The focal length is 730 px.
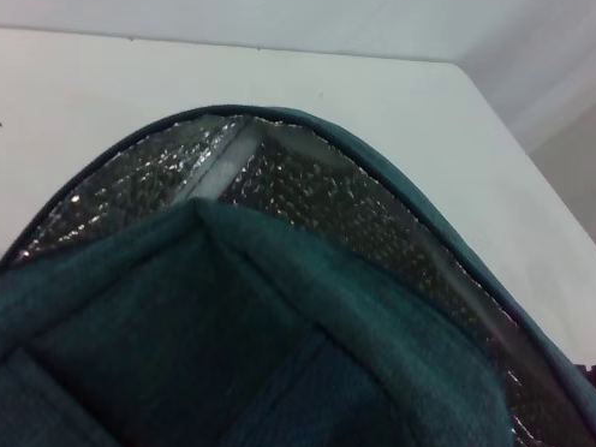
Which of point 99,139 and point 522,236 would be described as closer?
point 99,139

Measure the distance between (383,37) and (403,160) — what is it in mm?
131

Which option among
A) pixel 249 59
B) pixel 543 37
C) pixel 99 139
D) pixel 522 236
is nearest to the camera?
pixel 99 139

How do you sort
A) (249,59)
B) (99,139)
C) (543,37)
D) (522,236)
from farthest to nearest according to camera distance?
(543,37), (522,236), (249,59), (99,139)

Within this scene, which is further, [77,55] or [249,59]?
[249,59]

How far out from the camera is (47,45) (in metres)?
0.453

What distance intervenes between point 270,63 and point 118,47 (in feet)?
0.520

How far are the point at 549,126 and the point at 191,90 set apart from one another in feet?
3.645

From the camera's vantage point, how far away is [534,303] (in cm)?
69.2

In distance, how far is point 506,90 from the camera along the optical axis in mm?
1100

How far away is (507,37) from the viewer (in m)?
0.899

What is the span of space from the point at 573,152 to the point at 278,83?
113.6cm

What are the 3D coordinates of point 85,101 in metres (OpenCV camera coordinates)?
(-0.130, -0.075, 0.447)

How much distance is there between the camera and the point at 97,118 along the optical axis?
0.446 metres

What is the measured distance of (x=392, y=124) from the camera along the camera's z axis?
0.707m

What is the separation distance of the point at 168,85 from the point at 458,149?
0.375 metres

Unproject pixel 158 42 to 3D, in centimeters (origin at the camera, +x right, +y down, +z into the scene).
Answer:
(-10.2, -13.2, 53.1)

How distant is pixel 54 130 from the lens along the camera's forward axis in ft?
1.368

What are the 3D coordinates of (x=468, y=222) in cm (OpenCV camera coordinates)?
(16.1, -0.1, 69.8)

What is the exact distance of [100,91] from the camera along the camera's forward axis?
460mm

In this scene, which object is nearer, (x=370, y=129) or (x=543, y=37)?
(x=370, y=129)

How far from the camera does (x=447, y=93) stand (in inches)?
33.36

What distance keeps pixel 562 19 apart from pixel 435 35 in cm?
26.1
